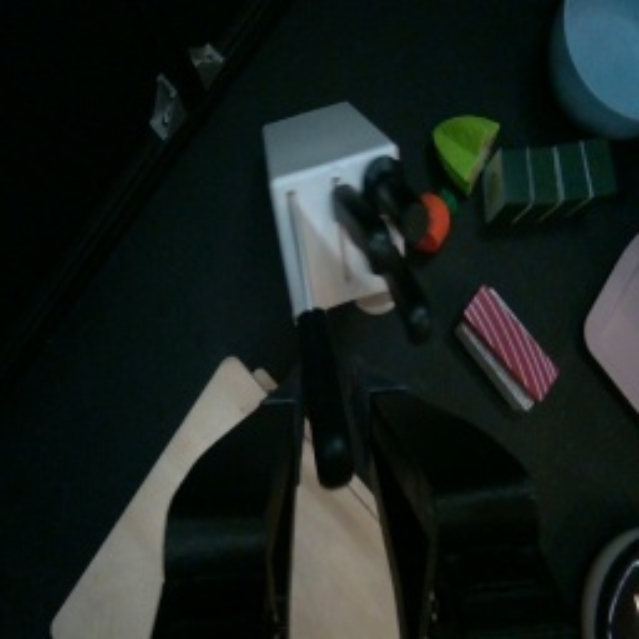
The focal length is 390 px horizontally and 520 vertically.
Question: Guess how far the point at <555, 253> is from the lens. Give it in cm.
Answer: ~32.8cm

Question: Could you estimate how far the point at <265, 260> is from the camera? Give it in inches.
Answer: ~13.2in

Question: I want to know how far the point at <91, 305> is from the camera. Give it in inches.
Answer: ~13.2in

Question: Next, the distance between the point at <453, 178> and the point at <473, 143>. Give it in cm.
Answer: ~2.7cm

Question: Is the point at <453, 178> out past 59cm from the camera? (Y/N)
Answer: N

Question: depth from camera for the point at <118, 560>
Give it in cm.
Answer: ~20.8cm

